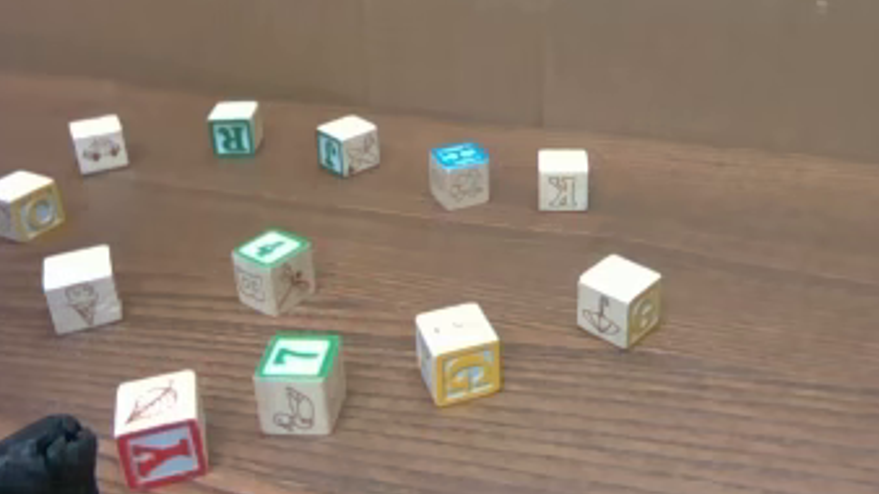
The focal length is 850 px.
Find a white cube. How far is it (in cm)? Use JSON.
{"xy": [617, 313], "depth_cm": 39.8}
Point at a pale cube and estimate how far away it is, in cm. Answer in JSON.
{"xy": [300, 370], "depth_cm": 34.4}
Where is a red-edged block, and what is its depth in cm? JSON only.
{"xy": [162, 458], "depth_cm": 32.2}
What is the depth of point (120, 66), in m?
0.76
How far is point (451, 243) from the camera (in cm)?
49.3
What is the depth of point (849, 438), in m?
0.35
